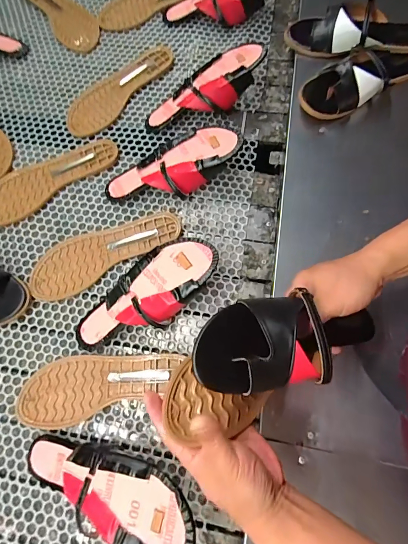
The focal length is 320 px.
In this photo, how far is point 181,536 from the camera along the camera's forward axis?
14.90 inches

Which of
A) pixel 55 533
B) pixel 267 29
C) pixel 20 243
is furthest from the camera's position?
pixel 267 29

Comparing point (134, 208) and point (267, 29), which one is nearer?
point (134, 208)

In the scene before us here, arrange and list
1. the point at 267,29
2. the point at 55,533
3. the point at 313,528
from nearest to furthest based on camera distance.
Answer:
the point at 313,528 < the point at 55,533 < the point at 267,29

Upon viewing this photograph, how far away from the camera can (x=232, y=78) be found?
524mm

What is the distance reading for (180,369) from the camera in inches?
13.83

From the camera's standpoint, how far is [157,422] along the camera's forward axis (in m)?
0.327

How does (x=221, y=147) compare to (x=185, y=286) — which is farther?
(x=221, y=147)

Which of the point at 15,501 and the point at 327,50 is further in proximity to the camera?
the point at 327,50

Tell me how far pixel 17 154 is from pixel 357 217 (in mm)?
622

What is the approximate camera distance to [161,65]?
617 millimetres

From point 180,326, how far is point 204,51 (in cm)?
56.6

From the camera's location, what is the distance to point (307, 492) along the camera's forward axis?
1.399 feet

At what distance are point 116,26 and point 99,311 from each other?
24.84 inches

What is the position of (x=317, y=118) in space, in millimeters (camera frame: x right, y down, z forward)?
(201, -274, 550)

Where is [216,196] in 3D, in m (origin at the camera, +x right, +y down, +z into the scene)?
(0.021, -0.136, 0.556)

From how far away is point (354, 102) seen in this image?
1.722ft

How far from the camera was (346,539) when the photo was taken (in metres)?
0.290

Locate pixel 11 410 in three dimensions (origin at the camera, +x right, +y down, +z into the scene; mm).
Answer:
(-285, 202, 484)

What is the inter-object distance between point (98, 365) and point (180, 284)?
18.0cm

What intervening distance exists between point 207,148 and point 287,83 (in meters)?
0.262

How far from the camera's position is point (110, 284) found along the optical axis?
52.7 cm
